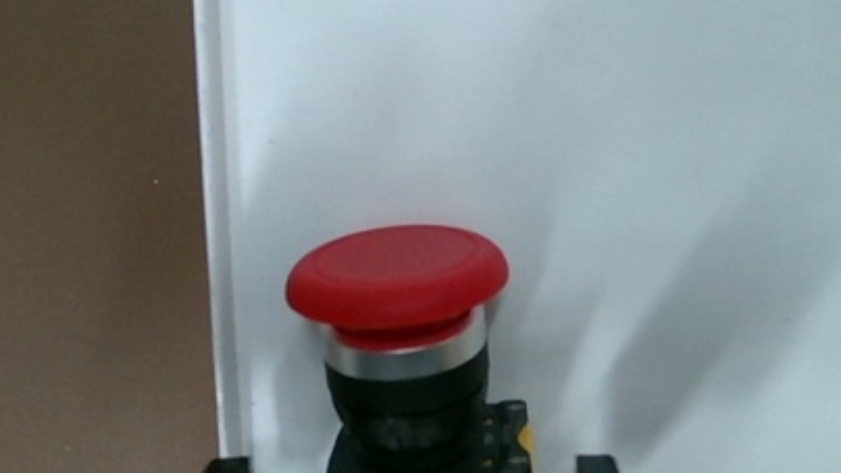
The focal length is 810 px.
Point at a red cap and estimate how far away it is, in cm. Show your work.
Location: (392, 286)
Opposite edges: (286, 287), (500, 287)
Span in pixels = 500 - 286 = 214 px
Real span: about 4.6 cm
Depth = focal length * real span / span in pixels = 810 * 4.6 / 214 = 17.4 cm
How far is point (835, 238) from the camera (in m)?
0.200
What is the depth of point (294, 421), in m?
0.219
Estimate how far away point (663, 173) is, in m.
0.199
